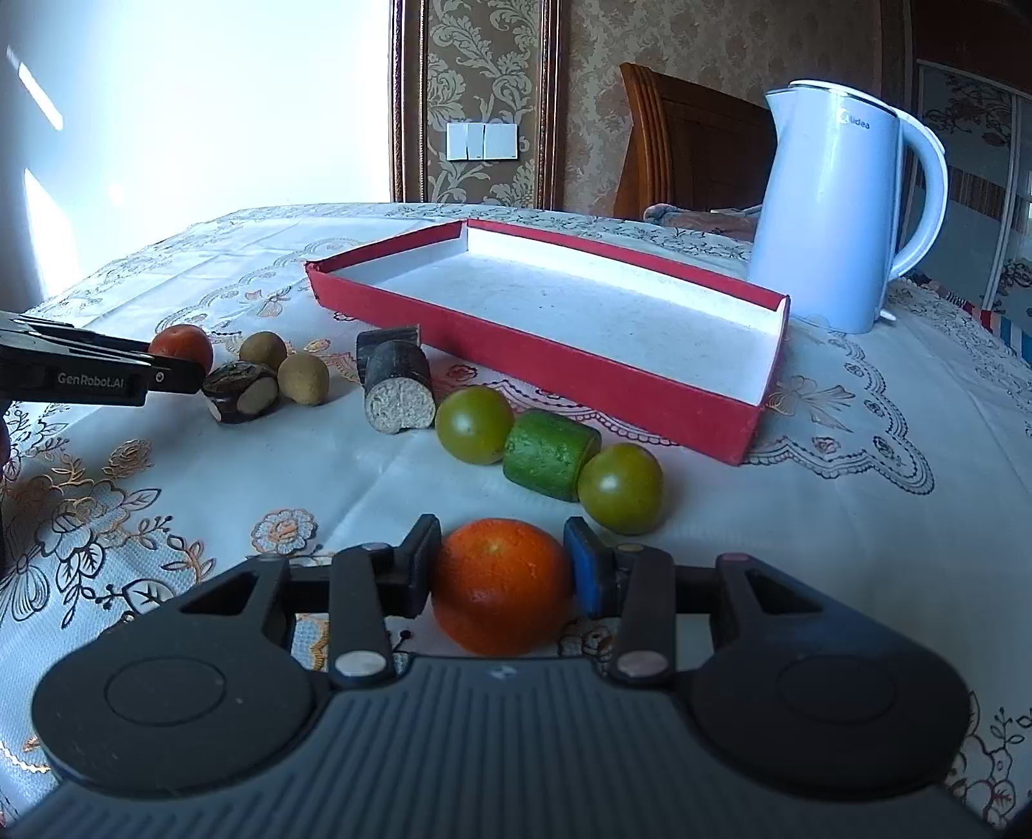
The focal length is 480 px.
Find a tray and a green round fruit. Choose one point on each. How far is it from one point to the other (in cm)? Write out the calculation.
Tray: pixel (671, 348), depth ≈ 30.4 cm
Green round fruit: pixel (475, 417), depth ≈ 19.9 cm
Gap in the image plane ≈ 13.1 cm
Depth gap = 30.4 − 19.9 = 10.5 cm
Total distance = √(gap in the image plane² + depth gap²) = √(13.1² + 10.5²) = 16.8 cm
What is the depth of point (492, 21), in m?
0.836
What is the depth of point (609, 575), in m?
0.095
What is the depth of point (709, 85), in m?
1.204
